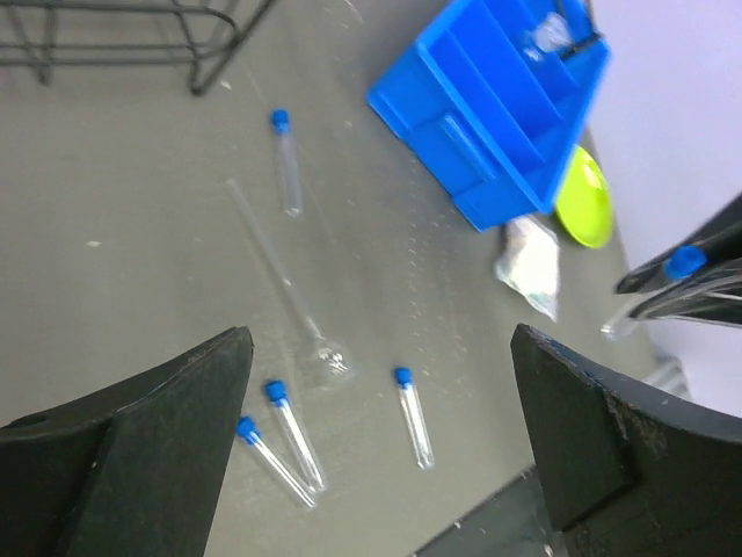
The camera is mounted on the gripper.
Q: Could the gripper sweep through the whole right half of the photo and hit the part of the blue bin located at (493,118)?
A: Yes
Q: Would rotating the camera to the left push the blue bin located at (493,118) further from the centre of view?
A: Yes
Q: Should a rope on the small plastic bag located at (526,267) be pulled rightwards to centre it in the frame?
A: No
